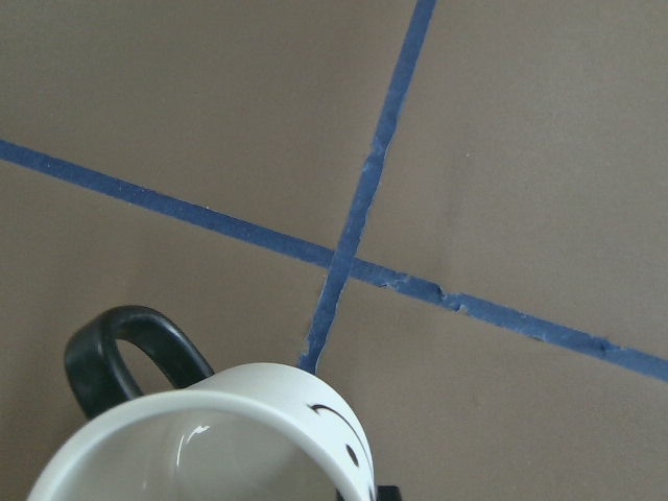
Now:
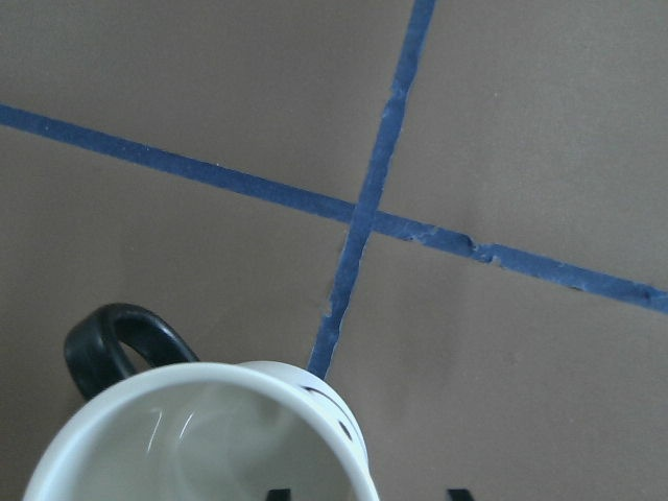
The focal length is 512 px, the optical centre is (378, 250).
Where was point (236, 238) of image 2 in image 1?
[221, 278]
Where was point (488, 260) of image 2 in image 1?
[456, 308]
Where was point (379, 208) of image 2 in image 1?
[356, 255]
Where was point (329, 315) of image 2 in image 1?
[306, 354]
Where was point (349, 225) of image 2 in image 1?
[328, 270]
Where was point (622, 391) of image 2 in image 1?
[576, 437]
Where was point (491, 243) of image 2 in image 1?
[459, 293]
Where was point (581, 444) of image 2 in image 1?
[537, 486]
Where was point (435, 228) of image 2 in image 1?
[408, 276]
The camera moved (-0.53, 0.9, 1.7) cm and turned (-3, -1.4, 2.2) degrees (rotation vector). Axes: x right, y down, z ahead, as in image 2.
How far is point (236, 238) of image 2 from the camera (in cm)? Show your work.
Same point in image 1: (221, 278)
Lens distortion: small
Corrected for the turn = (221, 278) rotated by (3, 1.4, -2.2) degrees = (236, 257)
Disparity in y = 257 - 238 = 19 px
Pixels from centre = 257 - 250 = 7 px
Depth = (focal length · move down - pixels from centre · move ahead) / disparity = (512 · 0.9 - 7 · 1.7) / 19 = (460.8 - 11.9) / 19 = 448.9 / 19 = 23.6 cm
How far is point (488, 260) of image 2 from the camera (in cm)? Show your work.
Same point in image 1: (456, 308)
Lens distortion: small
Corrected for the turn = (456, 308) rotated by (3, 1.4, -2.2) degrees = (470, 278)
Disparity in x = 470 - 488 = -18 px
Pixels from centre = 470 - 378 = 92 px
Depth = (focal length · move right - pixels from centre · move ahead) / disparity = (512 · (-0.53) - 92 · 1.7) / (-18) = (-271.36 - 156.4) / (-18) = -427.76 / (-18) = 23.8 cm
